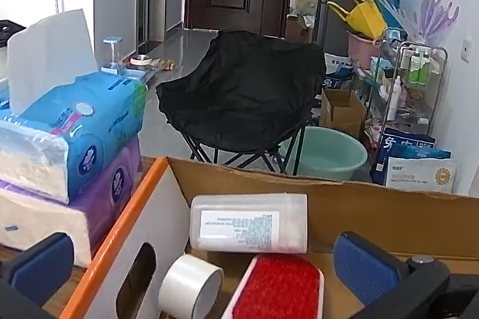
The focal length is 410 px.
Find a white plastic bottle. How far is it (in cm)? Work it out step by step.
Location: (247, 223)
Edges: (190, 223), (308, 223)
Apparent span = 308 - 190 = 118 px
True span ≈ 8.3 cm
Depth = focal length × true span / apparent span = 410 × 8.3 / 118 = 28.8 cm
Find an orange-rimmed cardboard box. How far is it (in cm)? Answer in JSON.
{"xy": [119, 236], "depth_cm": 23.7}
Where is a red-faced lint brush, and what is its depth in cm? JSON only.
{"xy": [274, 303], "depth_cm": 21.5}
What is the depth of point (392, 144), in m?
1.641
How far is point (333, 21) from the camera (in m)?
2.609
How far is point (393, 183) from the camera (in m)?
1.427
